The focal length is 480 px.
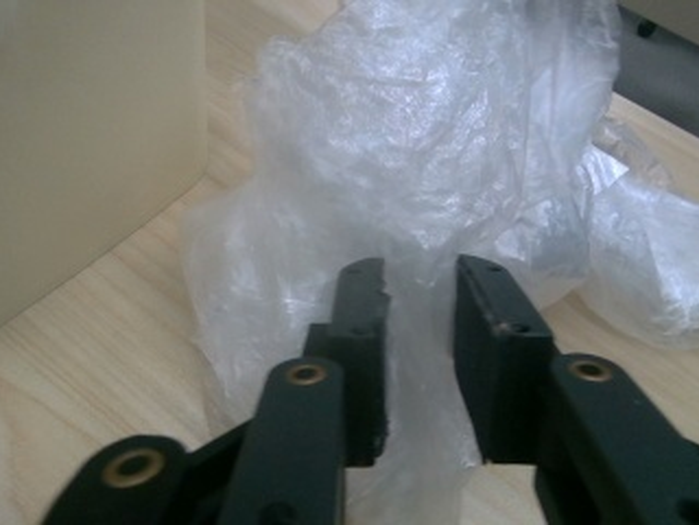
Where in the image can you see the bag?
(437, 141)

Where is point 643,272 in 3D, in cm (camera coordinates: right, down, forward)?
(11.0, 0.4, 17.1)

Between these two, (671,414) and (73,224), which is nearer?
(73,224)

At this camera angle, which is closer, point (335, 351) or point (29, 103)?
point (335, 351)

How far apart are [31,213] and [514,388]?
13.3 cm

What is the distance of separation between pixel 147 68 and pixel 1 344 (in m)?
0.095

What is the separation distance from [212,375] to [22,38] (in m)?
0.099

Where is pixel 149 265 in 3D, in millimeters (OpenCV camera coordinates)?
(-71, 1, 173)

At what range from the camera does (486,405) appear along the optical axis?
0.254 feet

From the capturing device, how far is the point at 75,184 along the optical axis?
14.2cm

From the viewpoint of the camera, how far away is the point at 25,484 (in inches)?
5.13

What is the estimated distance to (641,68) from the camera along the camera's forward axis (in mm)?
1548

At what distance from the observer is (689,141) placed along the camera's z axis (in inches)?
11.10

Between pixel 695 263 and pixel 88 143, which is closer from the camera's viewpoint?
pixel 88 143

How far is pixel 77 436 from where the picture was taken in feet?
0.455

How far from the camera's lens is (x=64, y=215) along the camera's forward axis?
145mm

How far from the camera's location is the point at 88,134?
0.134 meters

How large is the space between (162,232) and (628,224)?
0.177m
